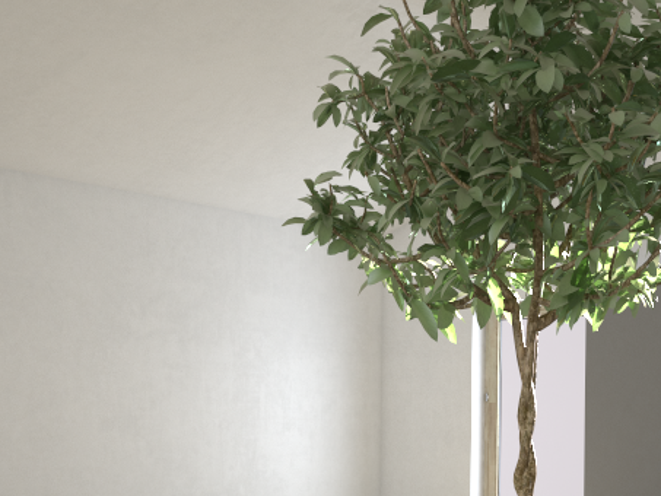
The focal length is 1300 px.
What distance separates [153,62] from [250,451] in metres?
3.47

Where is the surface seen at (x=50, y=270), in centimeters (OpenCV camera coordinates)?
(-189, 17, 894)

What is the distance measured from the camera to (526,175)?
6.55ft

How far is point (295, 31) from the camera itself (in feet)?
26.7

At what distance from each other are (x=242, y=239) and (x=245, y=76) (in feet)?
6.93

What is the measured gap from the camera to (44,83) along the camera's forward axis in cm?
796

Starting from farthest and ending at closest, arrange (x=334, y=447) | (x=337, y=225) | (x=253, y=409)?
(x=334, y=447)
(x=253, y=409)
(x=337, y=225)

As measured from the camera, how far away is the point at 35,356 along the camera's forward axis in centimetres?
878

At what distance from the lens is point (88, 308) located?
360 inches

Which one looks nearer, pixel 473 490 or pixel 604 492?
pixel 604 492

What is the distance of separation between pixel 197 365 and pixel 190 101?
2.22m

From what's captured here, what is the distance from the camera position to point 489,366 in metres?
10.9

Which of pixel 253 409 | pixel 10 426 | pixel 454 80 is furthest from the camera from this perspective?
pixel 253 409

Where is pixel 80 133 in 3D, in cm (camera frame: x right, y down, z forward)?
(-159, -72, 860)

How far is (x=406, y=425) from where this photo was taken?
1123 cm

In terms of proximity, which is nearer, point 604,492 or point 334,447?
point 604,492

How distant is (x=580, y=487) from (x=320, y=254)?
9.55 ft

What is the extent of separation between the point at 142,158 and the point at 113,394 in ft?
5.46

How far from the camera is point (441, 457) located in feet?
35.9

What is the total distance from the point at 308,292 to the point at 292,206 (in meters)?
0.78

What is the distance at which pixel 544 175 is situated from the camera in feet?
6.54

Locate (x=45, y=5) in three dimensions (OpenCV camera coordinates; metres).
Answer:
(-1.51, -1.28, 7.27)

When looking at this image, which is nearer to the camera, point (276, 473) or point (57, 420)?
point (57, 420)
